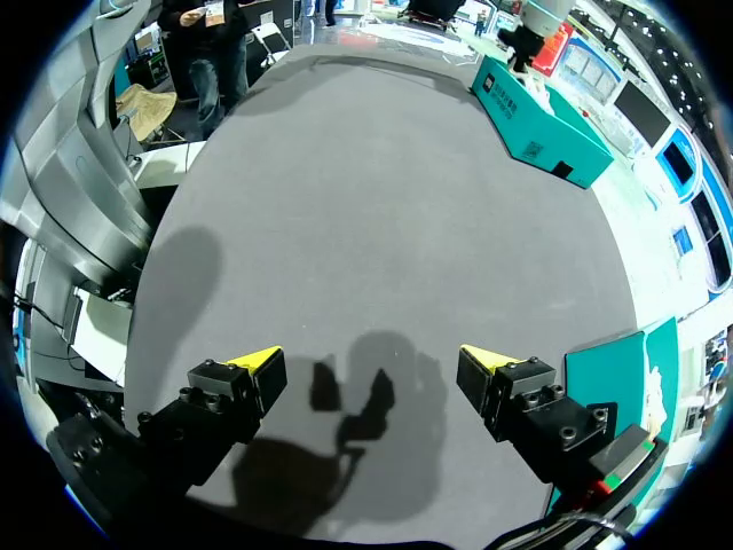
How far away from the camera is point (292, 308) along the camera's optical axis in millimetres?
247

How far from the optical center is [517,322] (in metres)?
0.27

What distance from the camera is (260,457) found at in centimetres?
17.2

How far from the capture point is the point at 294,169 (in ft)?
1.08

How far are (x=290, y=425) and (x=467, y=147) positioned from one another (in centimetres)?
52.0

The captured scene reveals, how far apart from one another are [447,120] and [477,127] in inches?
2.99

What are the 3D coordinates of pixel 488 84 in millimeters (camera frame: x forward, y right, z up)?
(472, 319, 489)

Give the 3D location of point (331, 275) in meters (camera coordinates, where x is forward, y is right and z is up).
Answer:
(0.269, -0.045, -0.013)

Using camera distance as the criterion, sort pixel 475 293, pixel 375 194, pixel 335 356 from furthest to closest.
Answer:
pixel 375 194 > pixel 475 293 > pixel 335 356

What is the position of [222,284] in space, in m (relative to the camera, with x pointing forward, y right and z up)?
(0.246, -0.174, -0.025)

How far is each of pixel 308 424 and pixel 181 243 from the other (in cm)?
27.9

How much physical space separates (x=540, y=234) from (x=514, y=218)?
0.06 metres

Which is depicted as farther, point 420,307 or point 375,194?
point 375,194

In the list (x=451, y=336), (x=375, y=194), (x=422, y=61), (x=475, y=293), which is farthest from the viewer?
(x=422, y=61)

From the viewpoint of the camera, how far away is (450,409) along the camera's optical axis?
219mm

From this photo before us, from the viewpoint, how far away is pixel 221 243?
10.49 inches

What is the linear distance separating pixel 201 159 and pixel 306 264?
296mm

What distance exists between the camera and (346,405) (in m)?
0.21

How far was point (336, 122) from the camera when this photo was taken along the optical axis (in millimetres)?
391

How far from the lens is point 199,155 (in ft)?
1.07

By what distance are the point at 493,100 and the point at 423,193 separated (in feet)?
1.36

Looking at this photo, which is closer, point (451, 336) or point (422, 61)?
point (451, 336)

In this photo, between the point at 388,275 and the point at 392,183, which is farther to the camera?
the point at 392,183
